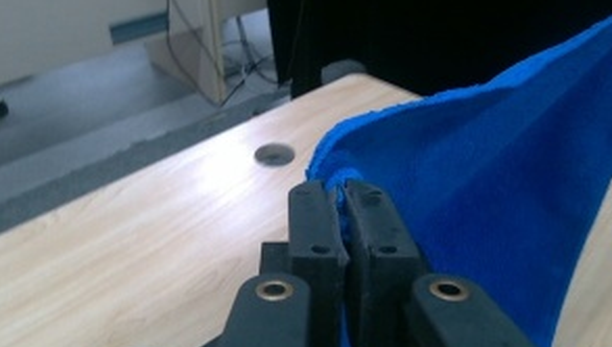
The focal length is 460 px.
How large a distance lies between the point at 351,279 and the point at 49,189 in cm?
153.9

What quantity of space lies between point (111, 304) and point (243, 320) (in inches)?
14.02

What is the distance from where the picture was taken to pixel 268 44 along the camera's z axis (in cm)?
231.1

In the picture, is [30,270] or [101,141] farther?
[101,141]

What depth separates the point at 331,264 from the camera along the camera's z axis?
0.256 ft

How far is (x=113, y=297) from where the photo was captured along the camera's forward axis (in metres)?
0.376

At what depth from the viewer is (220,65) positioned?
179.9 centimetres

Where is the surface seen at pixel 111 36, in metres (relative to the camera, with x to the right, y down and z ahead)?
(-0.639, -0.448, 1.478)

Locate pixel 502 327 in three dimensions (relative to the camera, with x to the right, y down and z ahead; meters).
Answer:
(0.027, 0.021, 0.062)

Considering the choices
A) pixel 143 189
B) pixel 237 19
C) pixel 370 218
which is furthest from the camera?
pixel 237 19

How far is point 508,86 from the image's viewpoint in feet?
0.586

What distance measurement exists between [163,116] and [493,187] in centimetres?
171.6

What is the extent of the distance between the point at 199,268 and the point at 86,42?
4.230 feet

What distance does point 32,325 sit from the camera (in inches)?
13.90

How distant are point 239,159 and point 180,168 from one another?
69mm

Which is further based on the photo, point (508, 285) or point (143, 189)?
point (143, 189)

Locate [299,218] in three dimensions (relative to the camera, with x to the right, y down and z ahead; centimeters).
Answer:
(-0.1, 0.9, 9.1)

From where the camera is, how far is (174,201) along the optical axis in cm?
47.8

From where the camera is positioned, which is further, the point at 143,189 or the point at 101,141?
the point at 101,141

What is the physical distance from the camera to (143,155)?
1.550 metres

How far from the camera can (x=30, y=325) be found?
353mm

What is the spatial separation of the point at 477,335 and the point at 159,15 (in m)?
1.701

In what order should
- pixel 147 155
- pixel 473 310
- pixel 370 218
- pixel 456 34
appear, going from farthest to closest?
pixel 147 155
pixel 456 34
pixel 370 218
pixel 473 310
